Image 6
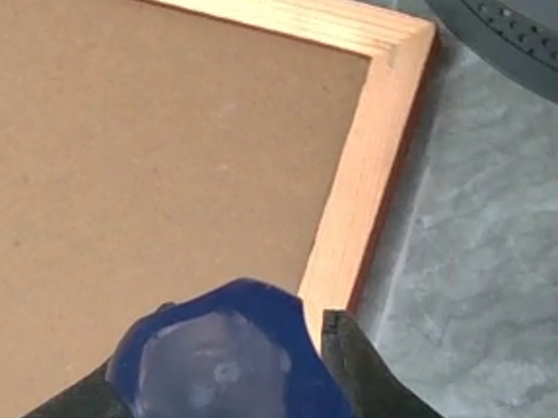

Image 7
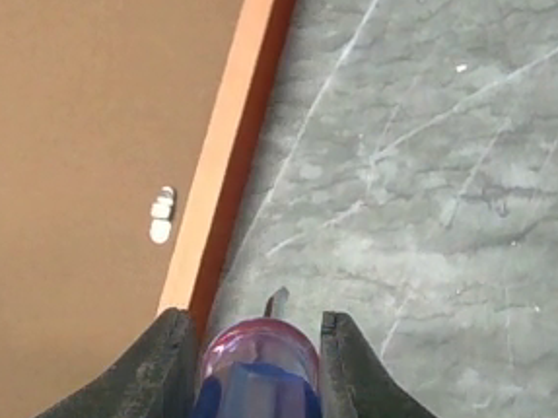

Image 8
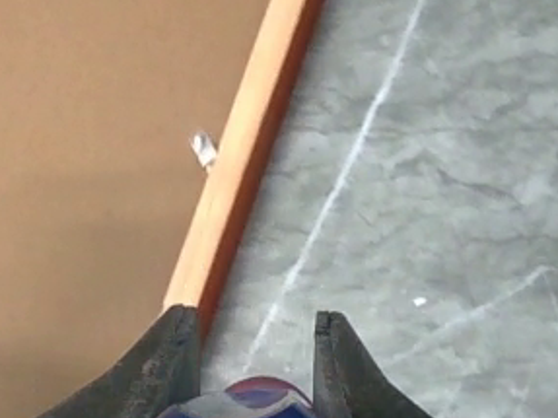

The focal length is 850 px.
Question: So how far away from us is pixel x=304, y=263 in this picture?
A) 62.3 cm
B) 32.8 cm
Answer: B

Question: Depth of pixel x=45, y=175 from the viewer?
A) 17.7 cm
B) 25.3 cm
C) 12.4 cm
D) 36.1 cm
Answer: D

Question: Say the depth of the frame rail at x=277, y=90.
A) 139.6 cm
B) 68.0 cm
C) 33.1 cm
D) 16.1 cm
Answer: C

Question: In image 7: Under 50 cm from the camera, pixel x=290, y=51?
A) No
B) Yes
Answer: B

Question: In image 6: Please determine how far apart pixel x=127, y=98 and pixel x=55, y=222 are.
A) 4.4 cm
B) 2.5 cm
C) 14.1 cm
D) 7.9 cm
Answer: A

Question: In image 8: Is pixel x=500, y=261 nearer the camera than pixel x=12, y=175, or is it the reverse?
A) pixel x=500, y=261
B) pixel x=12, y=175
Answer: A

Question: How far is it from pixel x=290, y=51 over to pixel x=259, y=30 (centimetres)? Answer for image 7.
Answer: 1.7 cm.

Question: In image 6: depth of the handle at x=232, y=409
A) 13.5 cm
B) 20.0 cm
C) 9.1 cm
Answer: C

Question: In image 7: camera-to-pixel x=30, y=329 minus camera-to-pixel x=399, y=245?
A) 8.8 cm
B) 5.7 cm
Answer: B

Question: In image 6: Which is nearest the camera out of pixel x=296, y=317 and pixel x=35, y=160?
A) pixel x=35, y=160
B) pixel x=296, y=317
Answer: B

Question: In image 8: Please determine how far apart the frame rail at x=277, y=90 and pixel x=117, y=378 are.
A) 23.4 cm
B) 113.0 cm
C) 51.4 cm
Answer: A

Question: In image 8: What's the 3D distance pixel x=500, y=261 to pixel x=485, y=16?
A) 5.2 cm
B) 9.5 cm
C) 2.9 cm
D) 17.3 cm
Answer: B

